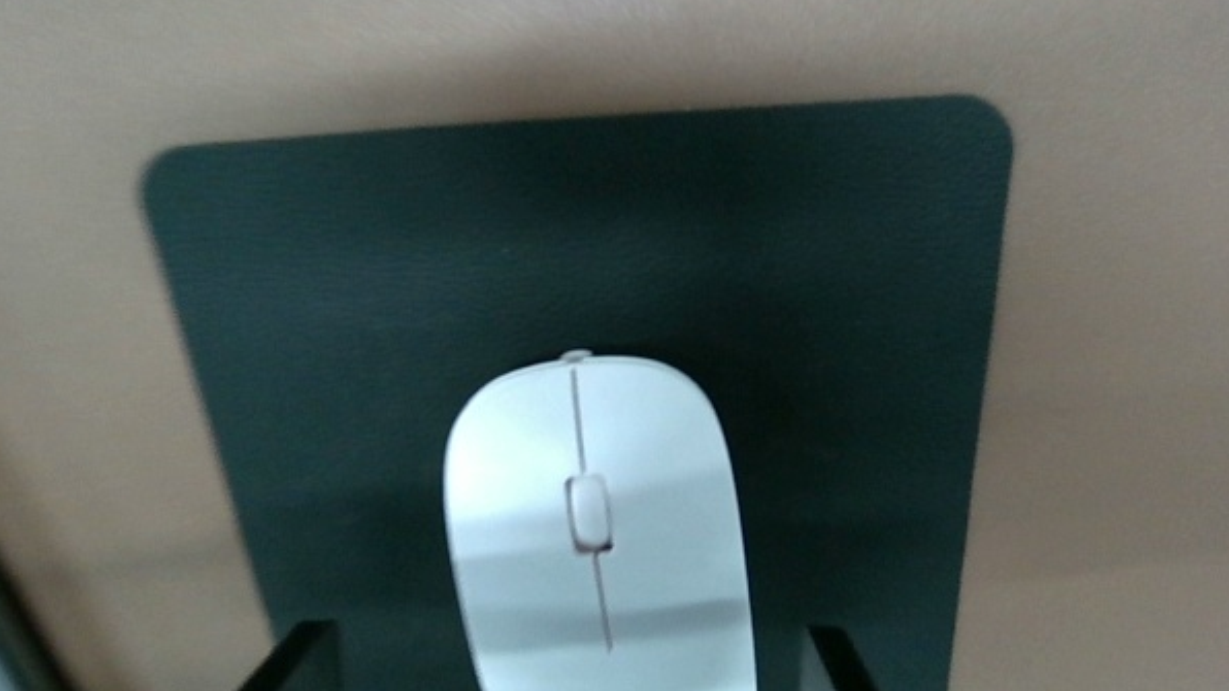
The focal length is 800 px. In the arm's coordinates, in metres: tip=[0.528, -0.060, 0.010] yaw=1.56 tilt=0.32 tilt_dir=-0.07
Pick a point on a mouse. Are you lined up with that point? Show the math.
Mouse: pixel (596, 541)
Going straight down, the gripper lands at: (574, 629)
Offset right in the picture ~ 0.006 m
Offset up in the picture ~ 0.021 m
Picture right, in the arm's axes = (cos(yaw), sin(yaw)) = (cos(1.56), sin(1.56)) = (0.011, 1.000)
Picture up, in the arm's axes = (-sin(yaw), cos(yaw)) = (-1.000, 0.011)
Move = offset right * picture right + offset up * picture up = 0.006 * (0.011, 1.000) + 0.021 * (-1.000, 0.011) = (-0.021, 0.006) m
Goal = tip + move = (0.528, -0.060) + (-0.021, 0.006) = (0.507, -0.054) m
Length of the move = sqrt((-0.021)**2 + 0.006**2) = 0.022 m
Lined up (within 0.02 m)? 0.022 >= 0.02, so no
